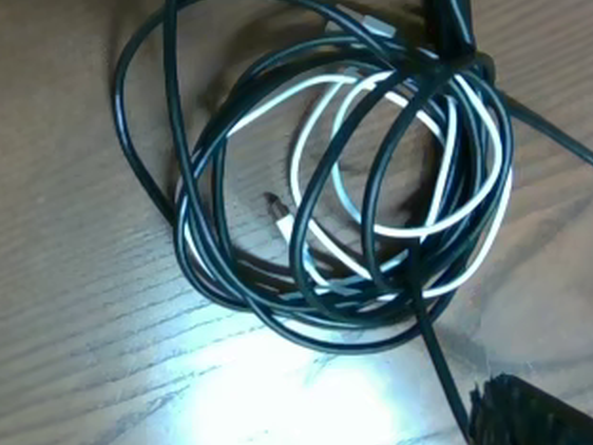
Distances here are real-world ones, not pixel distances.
* **the spot at pixel (97, 12) → the spot at pixel (335, 293) length:** 15.1 cm
* **estimated depth of the spot at pixel (135, 350):** 25.8 cm
* **the spot at pixel (97, 12) depth estimate:** 23.3 cm
* **measured depth of the spot at pixel (196, 329):** 26.2 cm
